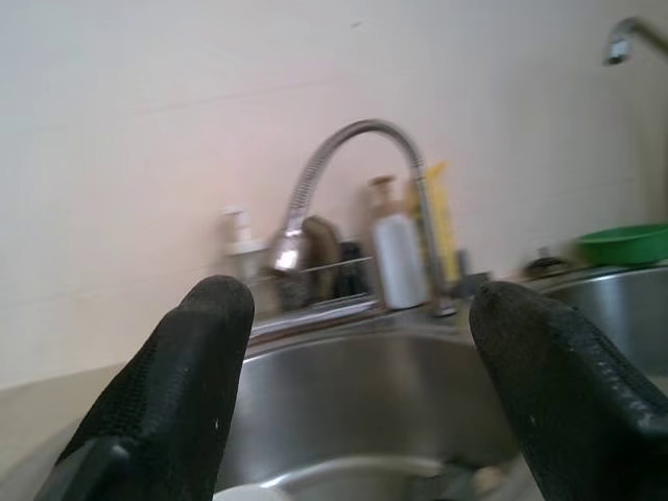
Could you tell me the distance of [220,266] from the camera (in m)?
0.618

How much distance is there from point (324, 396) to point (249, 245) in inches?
8.60

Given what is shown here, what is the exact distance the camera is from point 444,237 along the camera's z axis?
616mm

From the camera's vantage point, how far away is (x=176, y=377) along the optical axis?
0.062 m

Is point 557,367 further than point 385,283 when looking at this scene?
No

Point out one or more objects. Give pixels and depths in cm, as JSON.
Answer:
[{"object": "curved faucet", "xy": [340, 136], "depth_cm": 46.2}]

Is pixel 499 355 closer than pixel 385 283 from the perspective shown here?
Yes

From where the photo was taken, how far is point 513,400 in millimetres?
84

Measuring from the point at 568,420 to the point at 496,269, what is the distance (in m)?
0.652

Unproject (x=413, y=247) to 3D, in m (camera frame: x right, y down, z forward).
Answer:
(0.109, -0.003, 0.588)

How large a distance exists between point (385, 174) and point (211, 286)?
1.890 feet

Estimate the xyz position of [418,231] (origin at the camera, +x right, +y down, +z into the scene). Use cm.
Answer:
(11.2, -2.5, 57.6)

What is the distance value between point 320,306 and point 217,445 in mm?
500

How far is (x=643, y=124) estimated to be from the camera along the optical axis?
0.774m

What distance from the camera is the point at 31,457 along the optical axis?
0.354m

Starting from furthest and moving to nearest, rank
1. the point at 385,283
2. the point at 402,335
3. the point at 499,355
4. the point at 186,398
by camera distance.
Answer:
the point at 385,283
the point at 402,335
the point at 499,355
the point at 186,398

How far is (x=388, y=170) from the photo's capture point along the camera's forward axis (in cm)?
64.4

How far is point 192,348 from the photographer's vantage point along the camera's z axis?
2.65 inches
